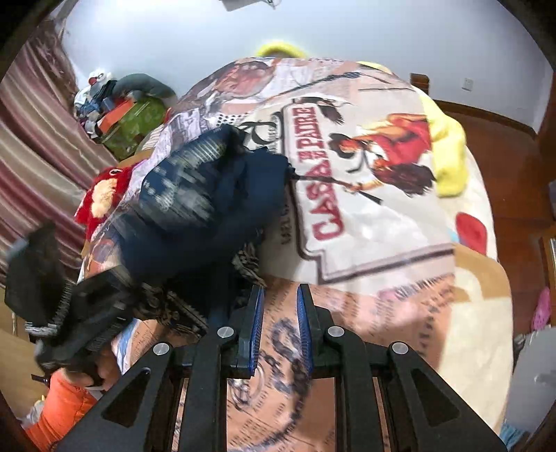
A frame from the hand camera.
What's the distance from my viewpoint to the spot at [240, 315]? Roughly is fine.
The distance between the lens and the spot at [240, 315] is 9 centimeters.

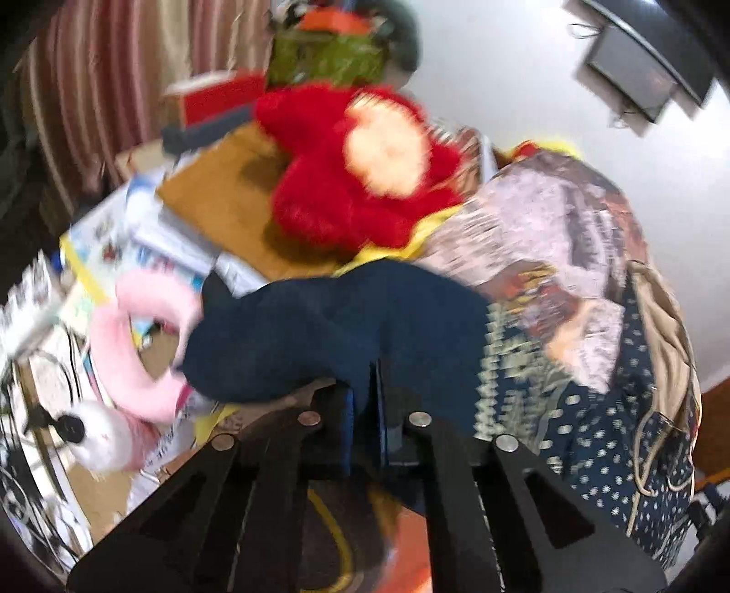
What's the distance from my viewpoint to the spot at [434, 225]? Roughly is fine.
The distance between the lens and the spot at [434, 225] is 31 centimeters.

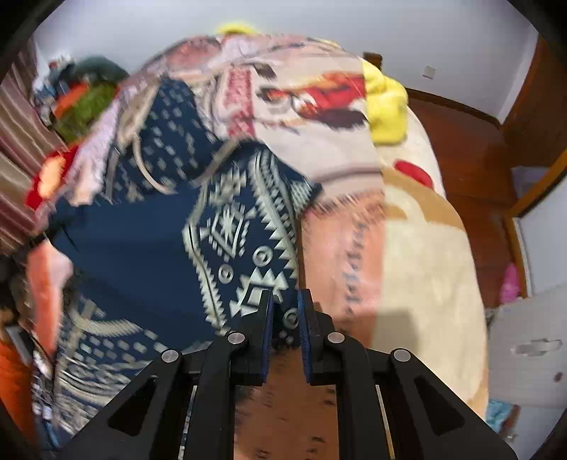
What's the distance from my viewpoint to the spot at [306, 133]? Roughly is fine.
The distance between the lens and the spot at [306, 133] is 22 centimeters.

